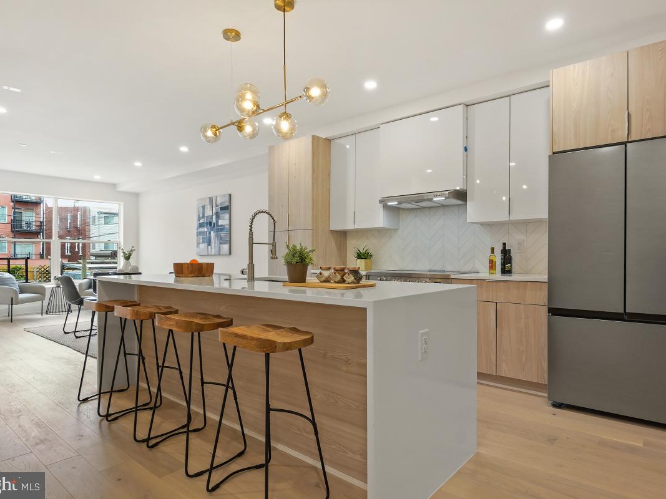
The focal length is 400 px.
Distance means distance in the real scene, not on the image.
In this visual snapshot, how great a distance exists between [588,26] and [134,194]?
30.0 ft

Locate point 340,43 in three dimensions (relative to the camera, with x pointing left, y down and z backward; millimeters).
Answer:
(-59, -1570, -3060)

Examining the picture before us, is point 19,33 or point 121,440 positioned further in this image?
point 19,33

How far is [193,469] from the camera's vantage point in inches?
80.4

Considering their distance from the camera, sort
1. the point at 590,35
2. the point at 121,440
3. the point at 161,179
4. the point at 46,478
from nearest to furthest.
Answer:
the point at 46,478
the point at 121,440
the point at 590,35
the point at 161,179

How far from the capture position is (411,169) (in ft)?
13.4

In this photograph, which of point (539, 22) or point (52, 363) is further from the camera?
point (52, 363)

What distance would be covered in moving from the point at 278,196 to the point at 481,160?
2.54m

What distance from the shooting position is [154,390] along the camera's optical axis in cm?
326

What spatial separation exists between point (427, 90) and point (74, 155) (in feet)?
18.2

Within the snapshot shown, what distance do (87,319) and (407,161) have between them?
19.4ft

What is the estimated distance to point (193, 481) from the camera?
1.93m

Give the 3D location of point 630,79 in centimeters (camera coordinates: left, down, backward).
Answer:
(-199, -114, -266)

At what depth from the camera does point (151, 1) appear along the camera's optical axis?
2.55m

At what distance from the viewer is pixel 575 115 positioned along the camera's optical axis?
287 cm

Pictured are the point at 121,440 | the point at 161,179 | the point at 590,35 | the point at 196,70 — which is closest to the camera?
the point at 121,440

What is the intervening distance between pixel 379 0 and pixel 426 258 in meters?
2.58

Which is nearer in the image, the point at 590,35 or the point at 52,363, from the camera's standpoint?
the point at 590,35

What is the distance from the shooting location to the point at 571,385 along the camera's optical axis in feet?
9.26

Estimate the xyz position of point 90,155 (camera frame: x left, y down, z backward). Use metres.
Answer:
(3.84, -1.49, -6.41)

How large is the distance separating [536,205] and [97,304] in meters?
3.53

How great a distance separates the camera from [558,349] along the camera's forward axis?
288cm

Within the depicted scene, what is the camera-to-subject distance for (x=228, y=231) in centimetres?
713
